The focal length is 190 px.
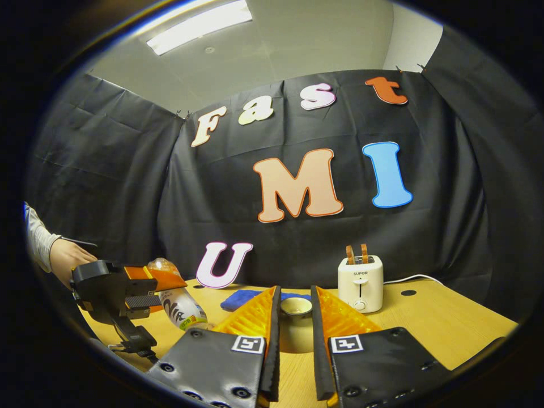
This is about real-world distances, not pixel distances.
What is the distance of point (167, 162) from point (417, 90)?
180.7 cm

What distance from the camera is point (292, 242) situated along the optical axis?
758 millimetres

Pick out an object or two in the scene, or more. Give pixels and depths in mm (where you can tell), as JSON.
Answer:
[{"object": "white toaster", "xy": [360, 281], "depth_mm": 378}, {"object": "lid", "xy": [297, 305]}, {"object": "blue cloth", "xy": [240, 300]}, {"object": "bottle", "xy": [181, 309]}, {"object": "table", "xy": [444, 323]}]

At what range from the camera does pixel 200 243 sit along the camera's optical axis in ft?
3.189

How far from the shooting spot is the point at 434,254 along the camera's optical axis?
1.527 feet

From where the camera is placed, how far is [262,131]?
94.8cm

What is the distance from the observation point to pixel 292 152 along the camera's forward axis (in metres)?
0.831

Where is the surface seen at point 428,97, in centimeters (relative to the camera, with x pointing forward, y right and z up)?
(56.1, 82.5, 70.1)

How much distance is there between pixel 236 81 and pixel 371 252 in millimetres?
1824

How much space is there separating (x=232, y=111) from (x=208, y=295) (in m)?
1.277

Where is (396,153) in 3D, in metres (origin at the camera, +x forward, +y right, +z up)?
(0.619, 0.516, 0.249)

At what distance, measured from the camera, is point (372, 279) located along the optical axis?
37.1cm

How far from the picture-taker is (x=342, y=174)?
0.709 m

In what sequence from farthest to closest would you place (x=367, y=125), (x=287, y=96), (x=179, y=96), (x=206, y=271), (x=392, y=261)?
(x=179, y=96) > (x=287, y=96) > (x=206, y=271) > (x=367, y=125) > (x=392, y=261)

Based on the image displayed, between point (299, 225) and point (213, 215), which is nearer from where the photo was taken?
point (299, 225)

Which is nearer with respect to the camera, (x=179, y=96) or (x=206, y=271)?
(x=206, y=271)

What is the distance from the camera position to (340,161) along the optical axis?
725 millimetres

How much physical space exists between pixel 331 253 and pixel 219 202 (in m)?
0.635
